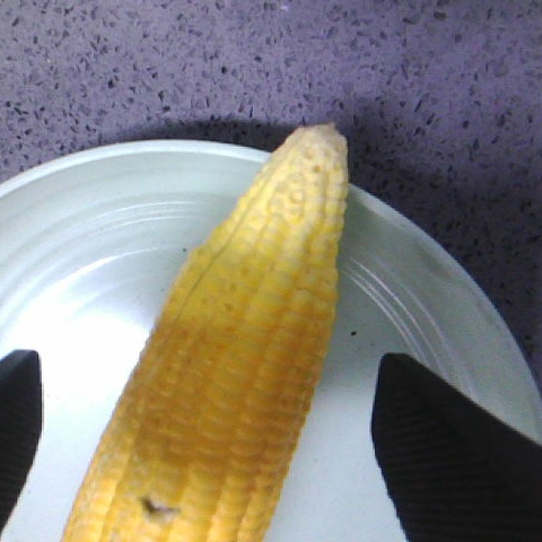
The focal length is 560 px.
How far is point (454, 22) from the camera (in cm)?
16.3
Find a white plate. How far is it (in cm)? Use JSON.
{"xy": [59, 264], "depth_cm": 17.0}
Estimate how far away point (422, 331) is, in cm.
15.2
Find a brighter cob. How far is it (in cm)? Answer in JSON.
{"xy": [189, 465], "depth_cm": 12.3}
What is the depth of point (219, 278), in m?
0.13
